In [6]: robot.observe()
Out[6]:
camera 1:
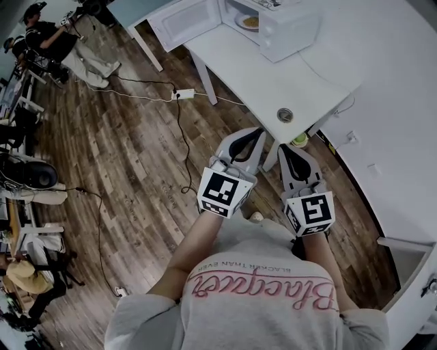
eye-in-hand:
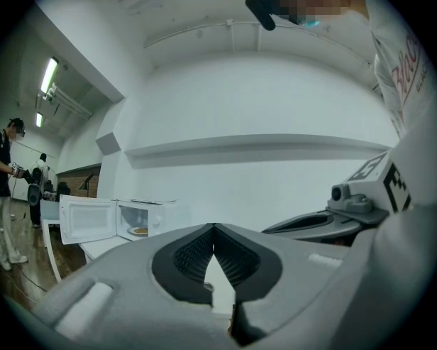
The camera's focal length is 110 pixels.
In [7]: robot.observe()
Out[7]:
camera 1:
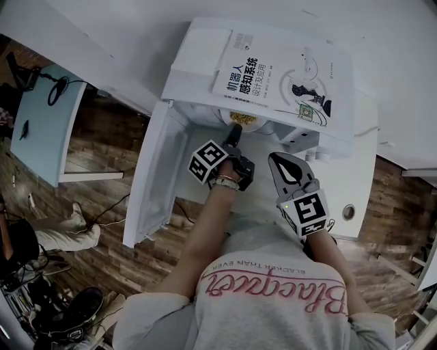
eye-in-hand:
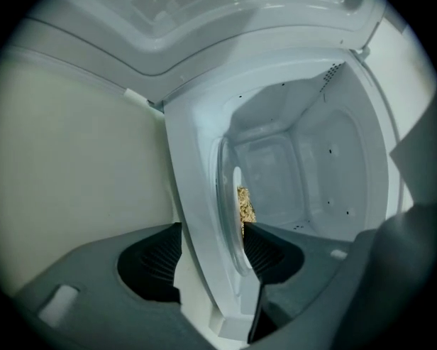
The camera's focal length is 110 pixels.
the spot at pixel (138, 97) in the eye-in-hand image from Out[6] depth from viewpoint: 38.0 in
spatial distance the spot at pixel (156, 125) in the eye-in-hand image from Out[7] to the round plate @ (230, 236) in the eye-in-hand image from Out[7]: 5.5 in
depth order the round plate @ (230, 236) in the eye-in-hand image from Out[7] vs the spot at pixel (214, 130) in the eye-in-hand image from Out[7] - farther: the spot at pixel (214, 130) in the eye-in-hand image from Out[7]
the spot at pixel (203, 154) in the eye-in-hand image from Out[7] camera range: 4.0 in
